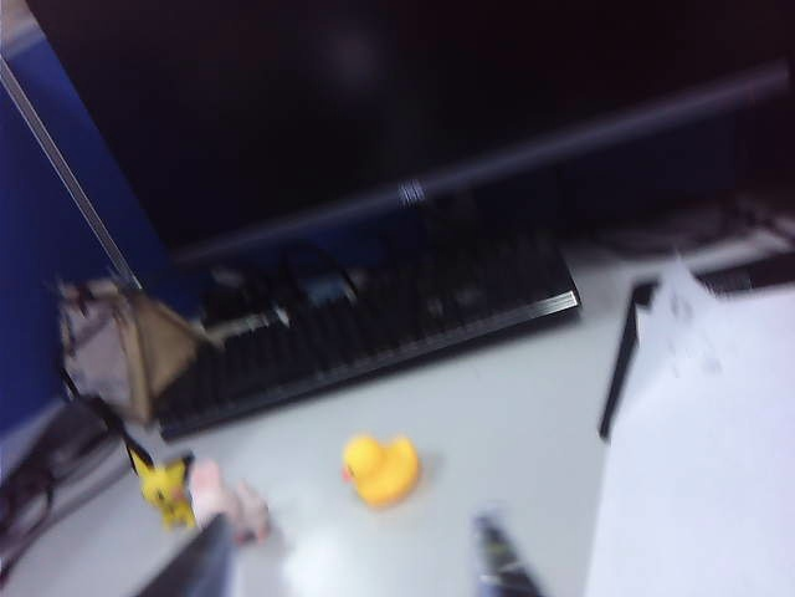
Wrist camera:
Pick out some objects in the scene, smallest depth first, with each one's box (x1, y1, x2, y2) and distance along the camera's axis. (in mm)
white paper sheet: [586, 271, 795, 597]; 301 mm
yellow rubber duck: [343, 435, 420, 506]; 381 mm
pink toy figurine: [189, 460, 270, 544]; 395 mm
yellow pikachu figurine: [128, 449, 195, 529]; 431 mm
black cable: [0, 463, 129, 588]; 526 mm
black keyboard: [158, 235, 580, 439]; 535 mm
black computer monitor: [29, 0, 793, 261]; 537 mm
black cable: [591, 195, 753, 259]; 580 mm
black cable: [0, 435, 119, 548]; 605 mm
brown paper bag: [61, 280, 205, 423]; 627 mm
black cable: [281, 241, 359, 296]; 717 mm

